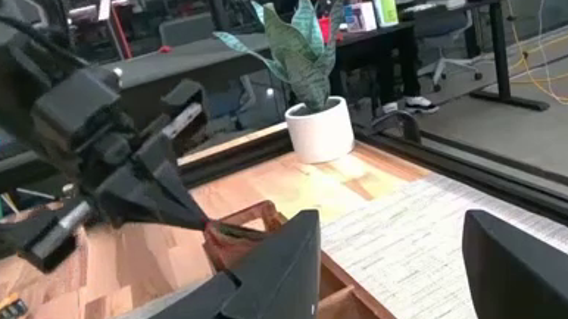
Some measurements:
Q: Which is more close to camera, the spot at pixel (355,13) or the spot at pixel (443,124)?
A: The spot at pixel (355,13)
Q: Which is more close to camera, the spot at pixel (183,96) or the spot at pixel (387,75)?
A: The spot at pixel (183,96)
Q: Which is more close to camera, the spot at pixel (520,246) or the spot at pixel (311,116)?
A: The spot at pixel (520,246)
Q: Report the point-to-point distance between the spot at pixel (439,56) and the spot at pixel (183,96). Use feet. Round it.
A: Around 11 feet
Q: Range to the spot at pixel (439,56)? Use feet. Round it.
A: Around 12 feet
